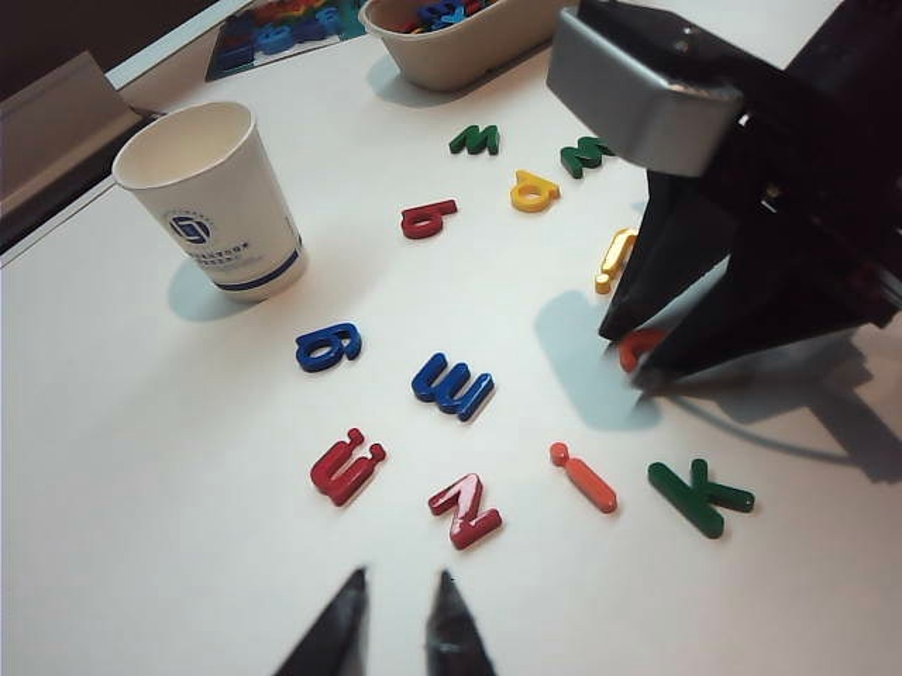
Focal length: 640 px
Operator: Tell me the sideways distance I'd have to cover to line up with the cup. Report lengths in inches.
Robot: Left by 4.5 inches.
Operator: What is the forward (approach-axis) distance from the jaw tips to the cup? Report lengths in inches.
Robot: Roughly 8.6 inches.
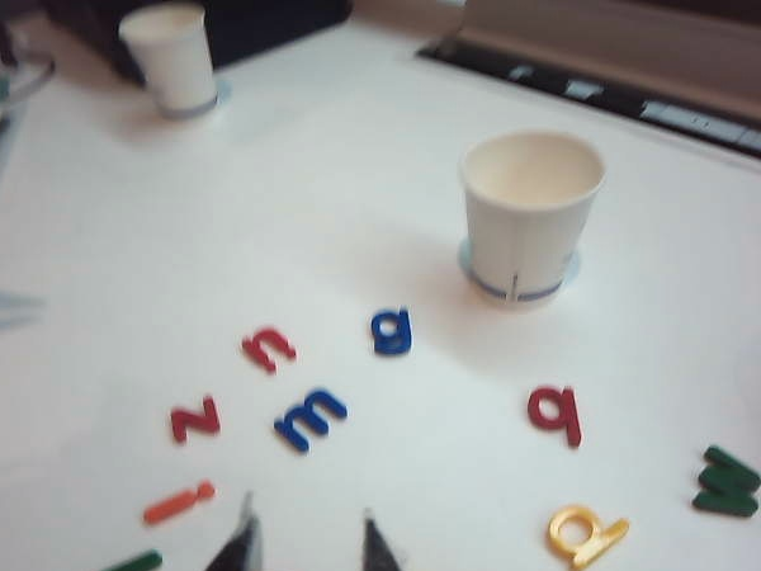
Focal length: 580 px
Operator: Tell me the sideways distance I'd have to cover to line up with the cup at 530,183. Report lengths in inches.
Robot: Right by 4.0 inches.
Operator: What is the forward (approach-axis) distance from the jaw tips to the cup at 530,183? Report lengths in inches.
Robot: Roughly 10.4 inches.
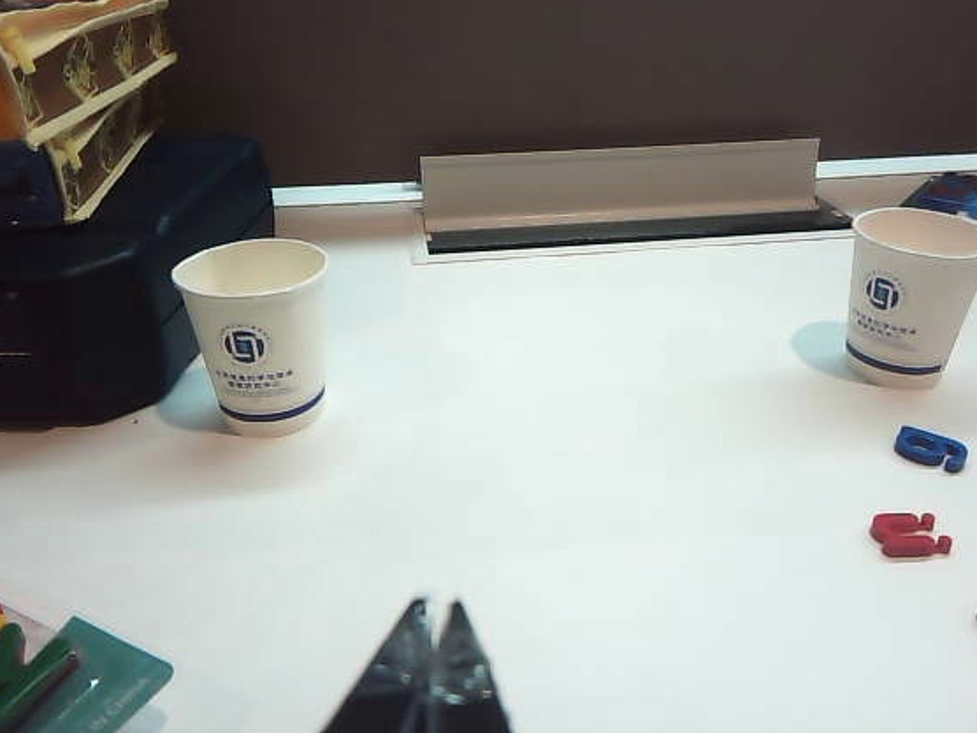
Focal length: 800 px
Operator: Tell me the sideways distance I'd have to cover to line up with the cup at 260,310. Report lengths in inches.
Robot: Left by 4.4 inches.
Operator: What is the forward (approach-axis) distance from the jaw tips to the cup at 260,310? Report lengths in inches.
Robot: Roughly 10.3 inches.
